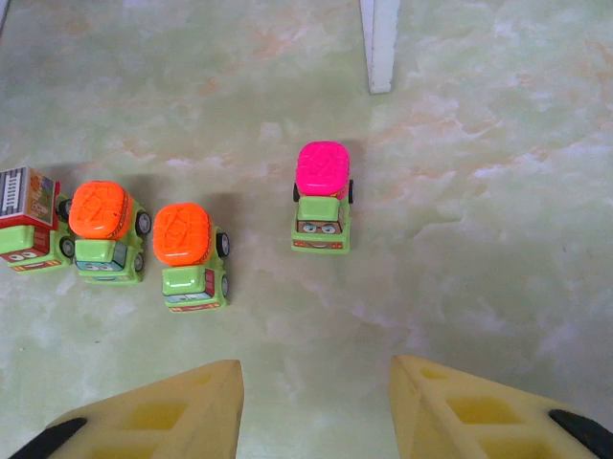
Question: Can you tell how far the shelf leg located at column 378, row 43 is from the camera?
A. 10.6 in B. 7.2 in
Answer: B. 7.2 in

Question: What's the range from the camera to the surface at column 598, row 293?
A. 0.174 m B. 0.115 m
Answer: A. 0.174 m

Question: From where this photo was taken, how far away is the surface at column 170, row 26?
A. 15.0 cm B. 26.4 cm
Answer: B. 26.4 cm

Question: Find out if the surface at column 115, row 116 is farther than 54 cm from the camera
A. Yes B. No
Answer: B. No

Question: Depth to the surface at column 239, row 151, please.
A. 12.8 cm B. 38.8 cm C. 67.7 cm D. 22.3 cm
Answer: D. 22.3 cm

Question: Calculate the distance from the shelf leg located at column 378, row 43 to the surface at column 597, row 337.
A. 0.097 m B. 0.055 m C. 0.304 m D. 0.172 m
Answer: D. 0.172 m

